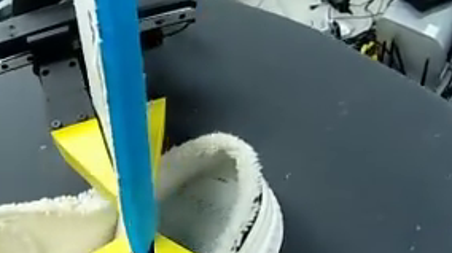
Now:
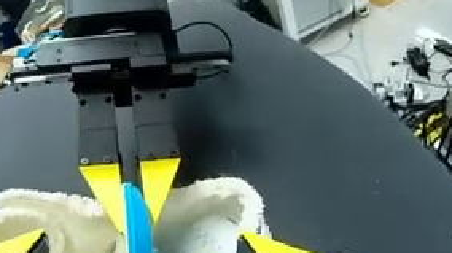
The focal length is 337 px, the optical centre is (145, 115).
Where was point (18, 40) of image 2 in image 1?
out of view
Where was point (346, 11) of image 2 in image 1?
out of view
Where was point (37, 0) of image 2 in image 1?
out of view
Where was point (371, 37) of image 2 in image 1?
out of view
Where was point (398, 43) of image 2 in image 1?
out of view
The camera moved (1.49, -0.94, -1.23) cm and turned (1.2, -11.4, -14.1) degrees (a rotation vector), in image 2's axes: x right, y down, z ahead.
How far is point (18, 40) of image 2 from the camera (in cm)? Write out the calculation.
Same point in image 1: out of view, so can't triangulate
Depth by eye ≈ 419.5 cm
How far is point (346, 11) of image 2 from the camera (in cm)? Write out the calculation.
Same point in image 1: out of view, so can't triangulate
Depth by eye ≈ 154.1 cm
